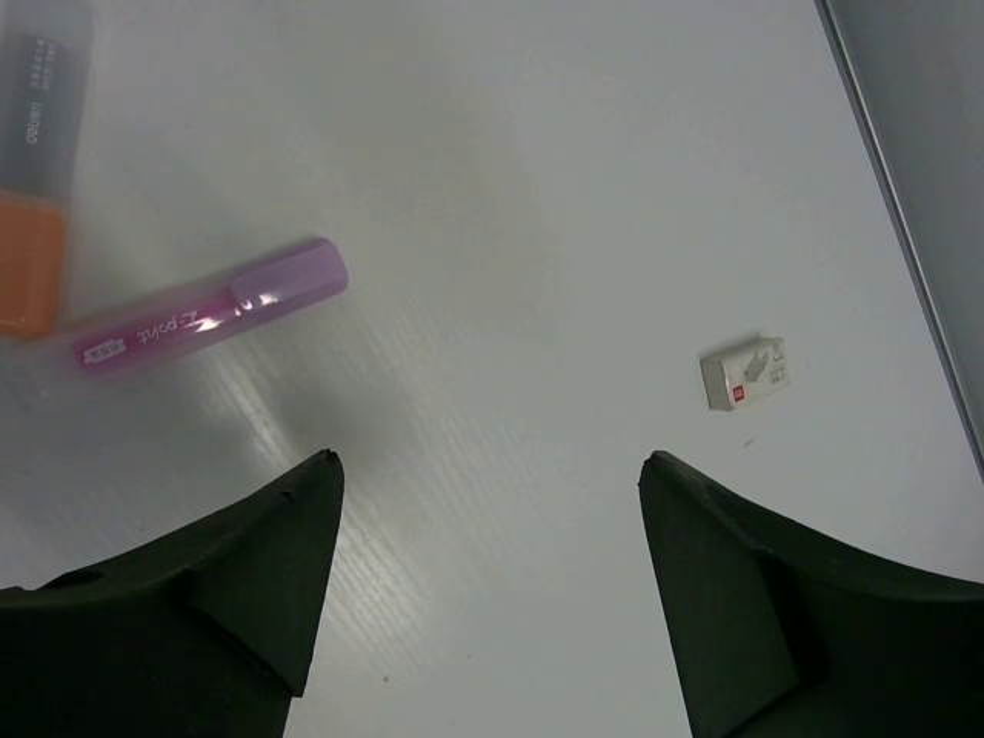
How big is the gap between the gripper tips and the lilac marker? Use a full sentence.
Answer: Measured at the fingertips, my distance to the lilac marker is 13.7 cm.
